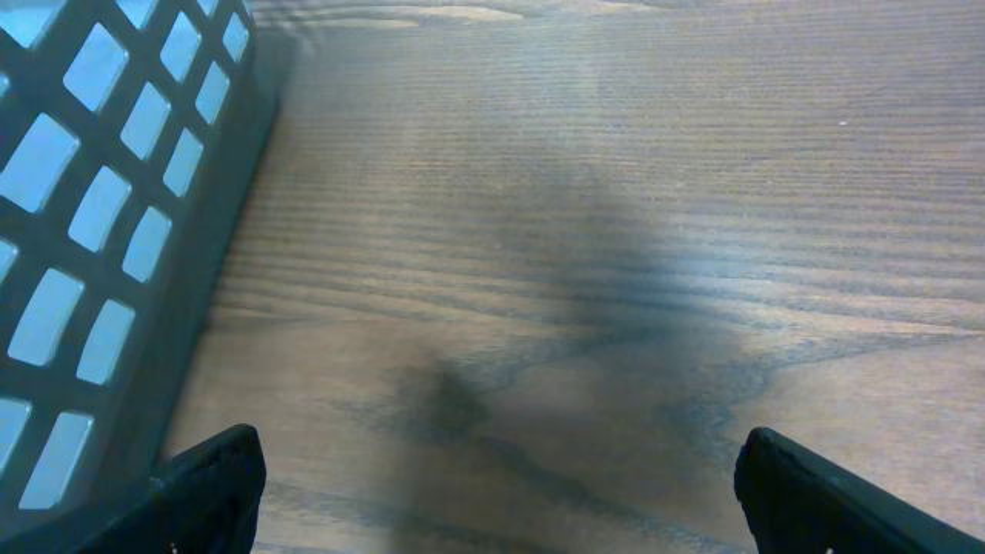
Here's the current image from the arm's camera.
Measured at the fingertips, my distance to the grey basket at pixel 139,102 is 0.163 m.
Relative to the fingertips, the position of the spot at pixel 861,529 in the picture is lower.
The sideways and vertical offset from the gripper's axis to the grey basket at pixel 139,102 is 0.117 m left and 0.052 m up.
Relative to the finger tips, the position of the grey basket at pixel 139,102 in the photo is higher.
